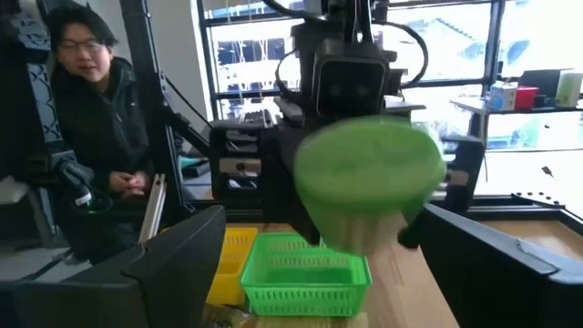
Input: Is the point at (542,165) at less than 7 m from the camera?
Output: Yep
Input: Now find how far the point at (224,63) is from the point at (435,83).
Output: 2.32 m
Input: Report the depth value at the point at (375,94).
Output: 0.21 m
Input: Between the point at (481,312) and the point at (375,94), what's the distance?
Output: 0.16 m
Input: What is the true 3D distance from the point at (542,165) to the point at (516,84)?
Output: 1.44 m
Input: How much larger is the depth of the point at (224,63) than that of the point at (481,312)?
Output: 3.17 m
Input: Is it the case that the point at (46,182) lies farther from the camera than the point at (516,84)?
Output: Nope
